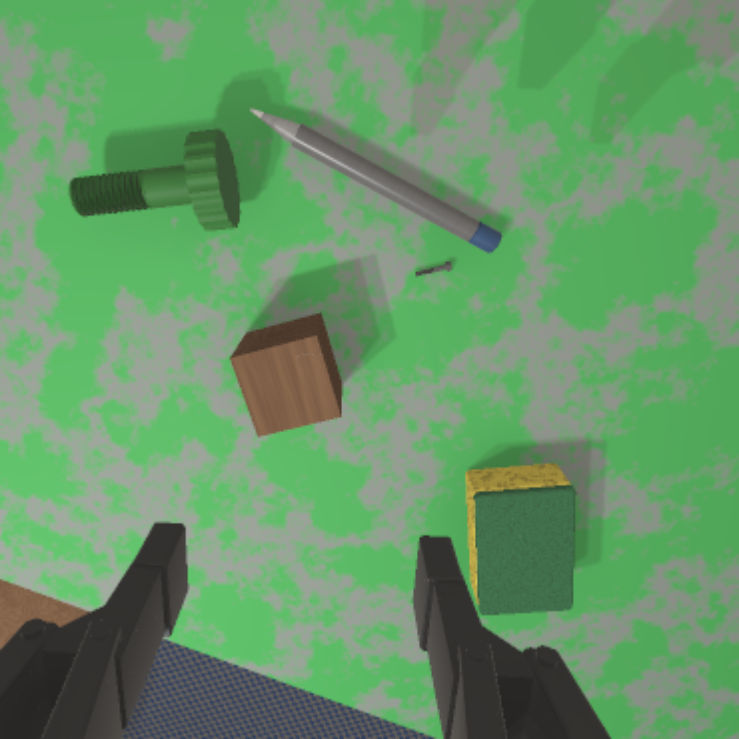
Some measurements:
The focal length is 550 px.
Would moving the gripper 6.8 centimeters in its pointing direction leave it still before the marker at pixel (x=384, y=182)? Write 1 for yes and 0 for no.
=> 1
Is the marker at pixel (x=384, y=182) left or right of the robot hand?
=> right
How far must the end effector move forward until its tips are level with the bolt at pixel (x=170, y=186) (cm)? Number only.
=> 14.5
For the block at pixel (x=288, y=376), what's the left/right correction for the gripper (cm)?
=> 1.6 to the left
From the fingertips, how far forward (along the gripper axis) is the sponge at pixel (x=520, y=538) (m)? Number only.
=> 0.147
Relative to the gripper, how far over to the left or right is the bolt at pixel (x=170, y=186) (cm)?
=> 7.4 to the left
